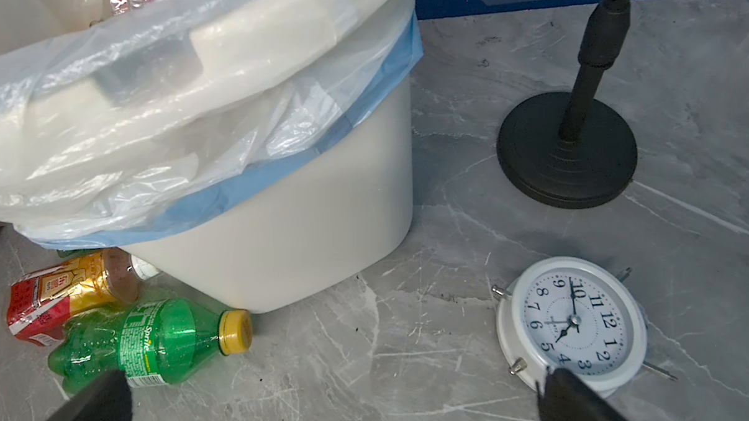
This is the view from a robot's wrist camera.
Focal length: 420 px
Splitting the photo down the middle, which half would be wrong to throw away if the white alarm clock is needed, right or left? right
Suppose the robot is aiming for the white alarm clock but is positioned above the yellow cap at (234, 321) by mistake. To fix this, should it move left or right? right
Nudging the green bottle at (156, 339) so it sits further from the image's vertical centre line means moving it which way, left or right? left
